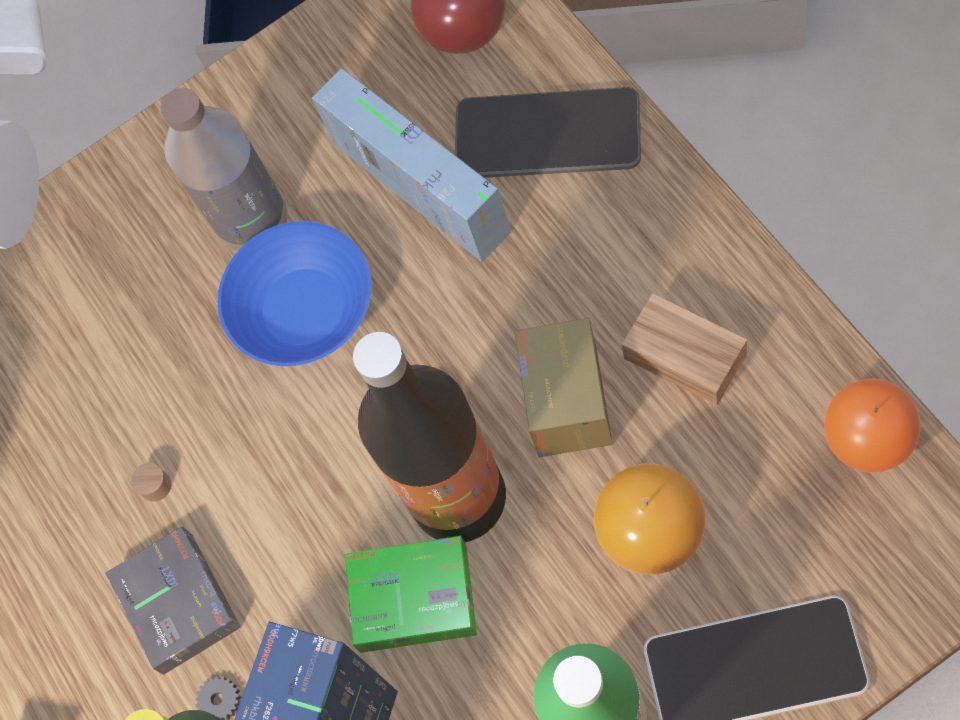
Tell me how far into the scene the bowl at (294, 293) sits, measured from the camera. 1.35 m.
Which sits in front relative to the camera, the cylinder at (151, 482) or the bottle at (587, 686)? The bottle.
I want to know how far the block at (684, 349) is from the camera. 1.26 m.
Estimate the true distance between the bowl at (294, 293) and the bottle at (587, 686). 0.48 m.
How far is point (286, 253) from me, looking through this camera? 1.36 m.
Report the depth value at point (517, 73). 1.40 m.
